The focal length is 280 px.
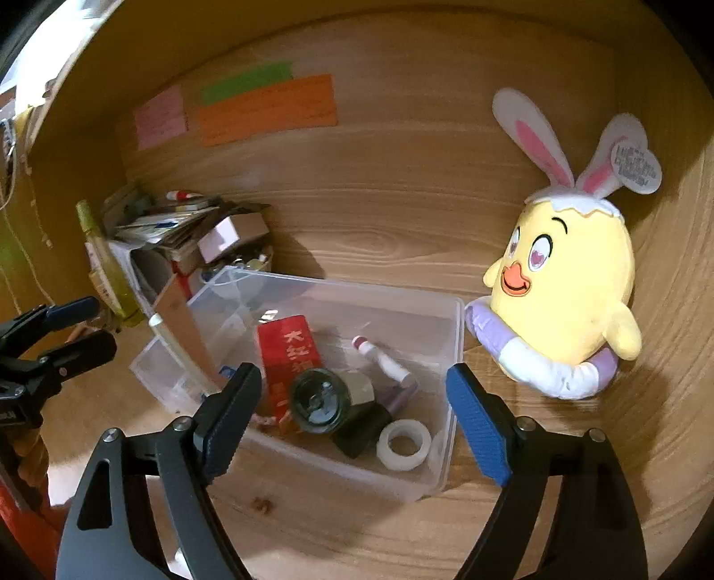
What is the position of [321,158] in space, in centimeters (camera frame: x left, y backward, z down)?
(3.6, -29.7, -16.4)

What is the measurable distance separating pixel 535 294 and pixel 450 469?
0.152 m

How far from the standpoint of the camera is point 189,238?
327 mm

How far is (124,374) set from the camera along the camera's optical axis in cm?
27.1

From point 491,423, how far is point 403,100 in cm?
29.0

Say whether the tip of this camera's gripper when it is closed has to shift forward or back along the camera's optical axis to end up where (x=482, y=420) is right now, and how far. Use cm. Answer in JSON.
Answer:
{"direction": "back", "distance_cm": 5.4}

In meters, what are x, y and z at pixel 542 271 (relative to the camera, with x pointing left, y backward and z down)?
(-0.142, -0.170, -0.018)

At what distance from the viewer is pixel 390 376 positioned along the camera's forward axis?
8.98 inches

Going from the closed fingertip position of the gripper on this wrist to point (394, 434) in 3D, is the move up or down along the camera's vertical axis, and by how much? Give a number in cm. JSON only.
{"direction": "down", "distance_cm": 6.8}

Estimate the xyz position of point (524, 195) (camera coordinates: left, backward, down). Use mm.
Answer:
(-190, -247, -112)

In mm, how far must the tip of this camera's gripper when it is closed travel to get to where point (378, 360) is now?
118

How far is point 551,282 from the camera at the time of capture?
16.2 cm

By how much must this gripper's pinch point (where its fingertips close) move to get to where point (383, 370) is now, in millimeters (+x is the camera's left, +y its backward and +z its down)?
(-27, -111, 30)

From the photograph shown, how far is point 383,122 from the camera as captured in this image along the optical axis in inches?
9.90

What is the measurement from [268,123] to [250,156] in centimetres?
5.4

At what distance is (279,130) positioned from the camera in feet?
0.936

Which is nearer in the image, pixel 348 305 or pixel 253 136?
pixel 348 305

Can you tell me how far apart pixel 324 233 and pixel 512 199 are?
9.44 inches

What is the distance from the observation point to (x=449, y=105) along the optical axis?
21.8 centimetres

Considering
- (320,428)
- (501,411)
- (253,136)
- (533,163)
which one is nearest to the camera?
(501,411)

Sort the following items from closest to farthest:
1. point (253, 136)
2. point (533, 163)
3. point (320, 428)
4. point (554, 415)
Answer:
point (320, 428) → point (554, 415) → point (533, 163) → point (253, 136)

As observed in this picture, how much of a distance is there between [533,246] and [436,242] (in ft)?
0.486

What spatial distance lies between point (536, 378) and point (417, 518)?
0.134m

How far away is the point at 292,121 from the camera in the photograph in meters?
0.275

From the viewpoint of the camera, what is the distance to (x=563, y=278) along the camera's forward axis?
154 mm

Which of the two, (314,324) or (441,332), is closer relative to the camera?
(441,332)

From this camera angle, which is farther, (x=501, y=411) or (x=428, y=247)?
(x=428, y=247)
